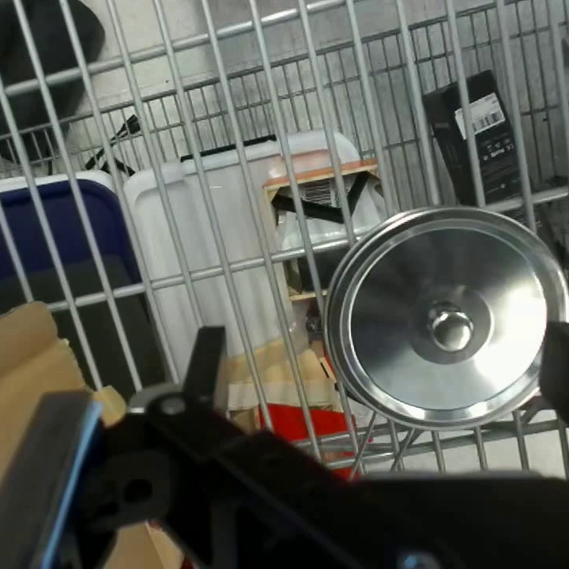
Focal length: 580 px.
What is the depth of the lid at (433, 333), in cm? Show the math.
Physical span ≈ 10.6 cm
Endpoints: (394, 419), (491, 211)
Span in pixels = √((491 − 394)² + (419 − 211)²) = 230 px
Distance from the camera = focal length × physical span ÷ span in pixels = 580 × 10.6 ÷ 230 = 26.7 cm
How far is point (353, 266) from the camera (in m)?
0.264
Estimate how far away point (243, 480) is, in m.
0.086
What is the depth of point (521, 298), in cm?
25.9
